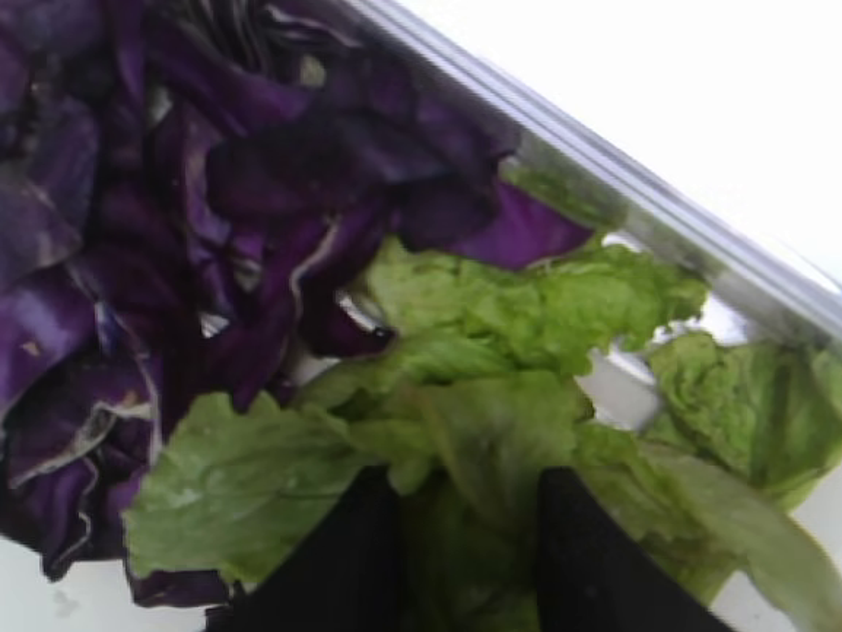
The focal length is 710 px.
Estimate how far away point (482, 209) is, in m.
0.126
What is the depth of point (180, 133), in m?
0.137
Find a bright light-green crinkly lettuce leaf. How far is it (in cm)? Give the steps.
Location: (543, 316)
Opposite edges: (379, 307), (697, 311)
Size in the image = √((697 − 379)² + (311 − 307)²) = 318 px
Real size ≈ 5.8 cm
Distance = focal length × real size ÷ size in the image = 710 × 5.8 ÷ 318 = 12.9 cm
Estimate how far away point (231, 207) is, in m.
0.134
